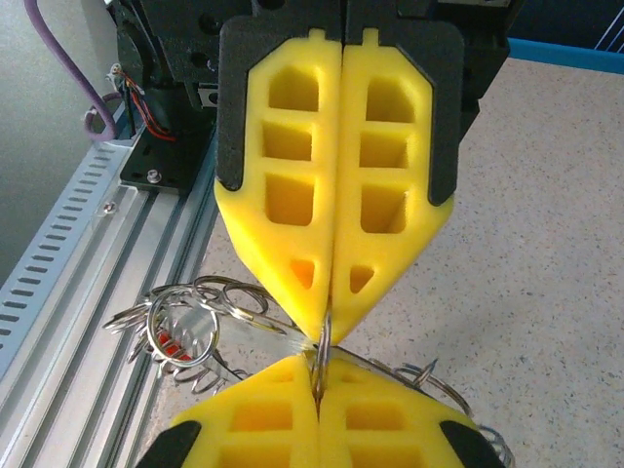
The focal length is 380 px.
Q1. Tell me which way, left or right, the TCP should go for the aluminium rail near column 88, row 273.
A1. Left, that's it.

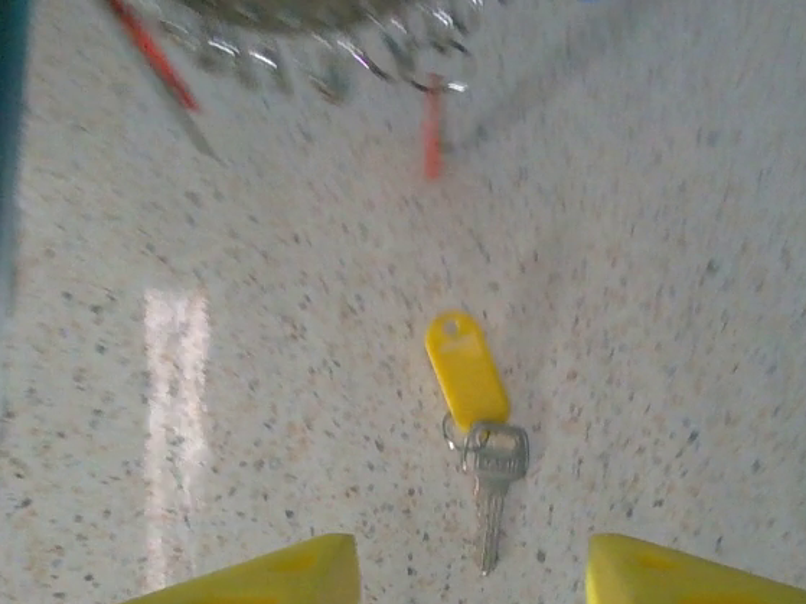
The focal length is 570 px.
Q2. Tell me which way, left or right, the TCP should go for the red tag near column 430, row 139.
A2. Left, that's it.

